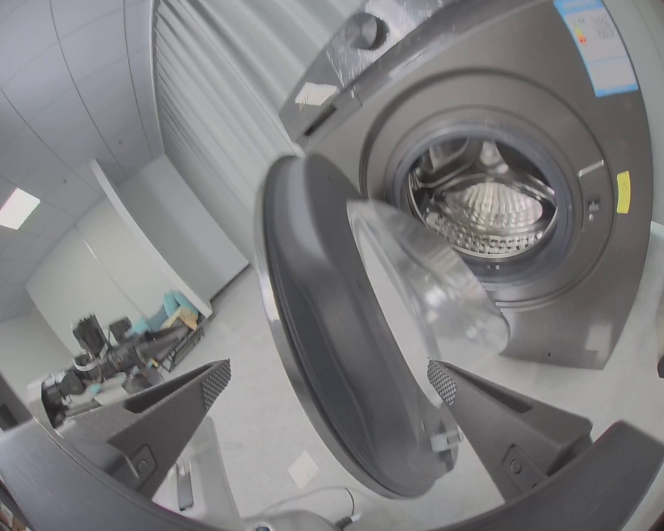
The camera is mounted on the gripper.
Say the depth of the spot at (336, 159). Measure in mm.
412 millimetres

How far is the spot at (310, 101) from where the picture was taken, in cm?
33.0 centimetres

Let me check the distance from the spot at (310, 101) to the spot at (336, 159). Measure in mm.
128 millimetres

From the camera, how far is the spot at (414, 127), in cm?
27.2 centimetres

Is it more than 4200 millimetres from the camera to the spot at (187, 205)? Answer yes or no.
no

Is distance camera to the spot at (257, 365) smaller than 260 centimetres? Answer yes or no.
yes

